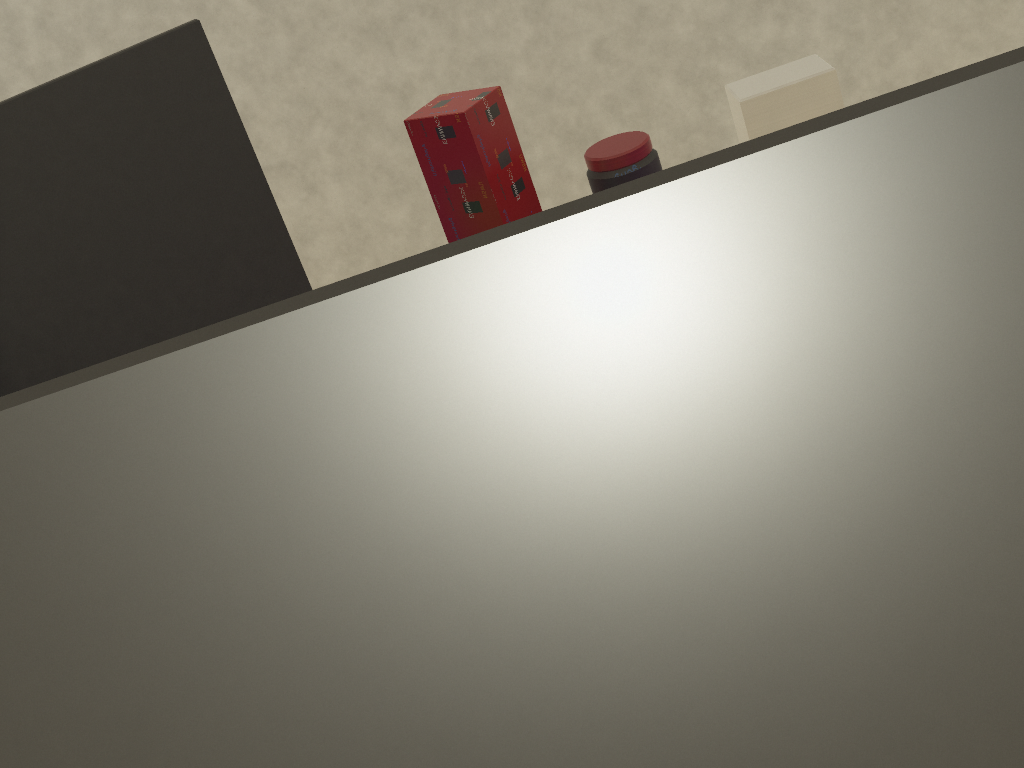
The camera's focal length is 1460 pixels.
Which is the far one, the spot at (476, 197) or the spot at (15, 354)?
The spot at (476, 197).

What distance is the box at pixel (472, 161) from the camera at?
About 1.380 meters.

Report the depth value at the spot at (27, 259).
About 0.974 meters.

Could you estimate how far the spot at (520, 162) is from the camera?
About 1.424 meters.

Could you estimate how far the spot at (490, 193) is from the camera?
About 1.390 meters.

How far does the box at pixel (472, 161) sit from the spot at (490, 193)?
About 0.035 meters.

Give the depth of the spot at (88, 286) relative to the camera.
About 0.998 meters.

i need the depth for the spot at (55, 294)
About 0.988 meters.

